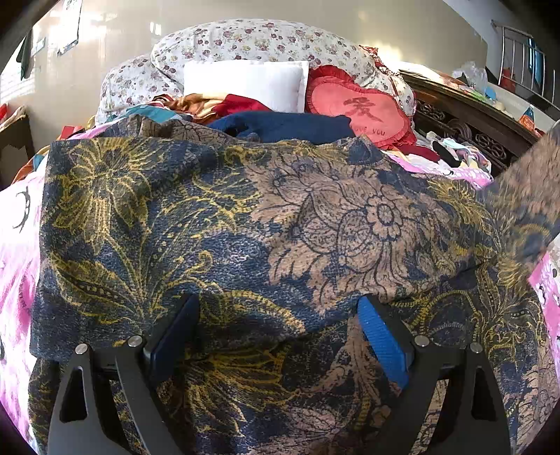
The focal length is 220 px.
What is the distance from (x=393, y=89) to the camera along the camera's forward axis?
2.150 feet

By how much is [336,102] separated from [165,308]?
2.332 feet

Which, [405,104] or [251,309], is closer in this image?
[251,309]

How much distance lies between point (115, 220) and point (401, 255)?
0.174 metres

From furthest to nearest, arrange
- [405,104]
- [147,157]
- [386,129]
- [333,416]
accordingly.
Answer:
[405,104] > [386,129] > [147,157] > [333,416]

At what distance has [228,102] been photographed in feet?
1.447

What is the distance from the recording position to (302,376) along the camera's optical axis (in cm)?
9.4

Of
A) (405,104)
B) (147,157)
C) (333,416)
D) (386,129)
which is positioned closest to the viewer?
(333,416)

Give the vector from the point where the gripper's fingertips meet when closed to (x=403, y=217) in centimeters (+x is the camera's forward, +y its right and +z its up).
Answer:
(0.1, 8.7, 4.8)

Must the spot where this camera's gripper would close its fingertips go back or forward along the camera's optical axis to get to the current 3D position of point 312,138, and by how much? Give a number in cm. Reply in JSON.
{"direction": "forward", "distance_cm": 10.3}

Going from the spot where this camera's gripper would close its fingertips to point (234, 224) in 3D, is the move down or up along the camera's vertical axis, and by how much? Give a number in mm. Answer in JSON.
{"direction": "up", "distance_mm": 41}

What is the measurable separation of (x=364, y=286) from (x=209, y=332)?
86mm

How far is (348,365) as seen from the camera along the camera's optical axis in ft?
0.315

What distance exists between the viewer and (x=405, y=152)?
516mm

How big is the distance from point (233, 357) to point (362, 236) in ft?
0.326

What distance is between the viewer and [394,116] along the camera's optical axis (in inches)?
22.35

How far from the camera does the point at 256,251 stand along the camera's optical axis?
0.109 m

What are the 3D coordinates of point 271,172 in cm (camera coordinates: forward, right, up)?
(14.4, -0.5, 4.4)

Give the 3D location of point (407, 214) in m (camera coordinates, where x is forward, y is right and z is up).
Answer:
(0.134, 0.092, 0.015)

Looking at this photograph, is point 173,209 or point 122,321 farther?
point 173,209

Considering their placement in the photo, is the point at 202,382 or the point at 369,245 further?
the point at 369,245

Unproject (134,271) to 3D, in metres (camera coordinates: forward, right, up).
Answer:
(0.099, -0.079, -0.020)

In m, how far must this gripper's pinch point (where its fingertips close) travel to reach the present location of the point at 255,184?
0.068

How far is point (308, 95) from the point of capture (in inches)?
23.36

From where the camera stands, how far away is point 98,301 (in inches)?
3.29

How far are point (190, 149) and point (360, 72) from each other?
2.787ft
